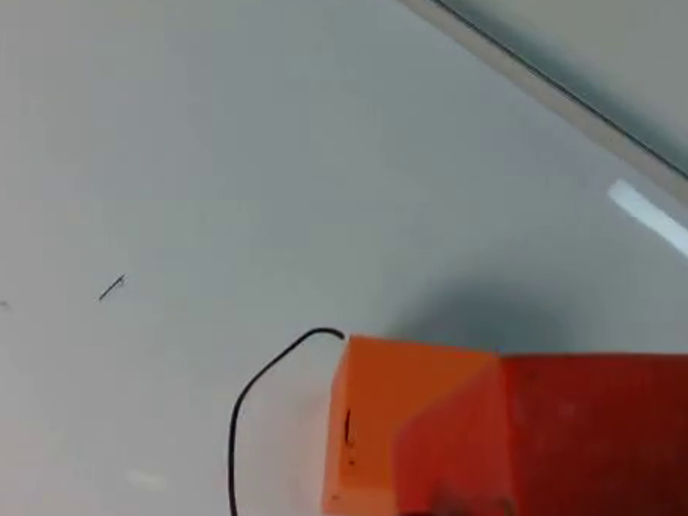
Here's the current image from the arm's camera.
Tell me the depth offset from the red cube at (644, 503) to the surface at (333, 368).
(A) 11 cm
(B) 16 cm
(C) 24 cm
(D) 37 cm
(C)
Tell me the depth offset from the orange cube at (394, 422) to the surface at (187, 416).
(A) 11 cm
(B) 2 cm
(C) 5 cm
(C)
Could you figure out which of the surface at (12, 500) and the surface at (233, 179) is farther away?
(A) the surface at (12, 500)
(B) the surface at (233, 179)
(B)
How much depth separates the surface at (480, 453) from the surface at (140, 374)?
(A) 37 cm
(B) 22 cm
(B)
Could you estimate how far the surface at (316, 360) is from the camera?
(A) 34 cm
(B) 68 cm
(A)
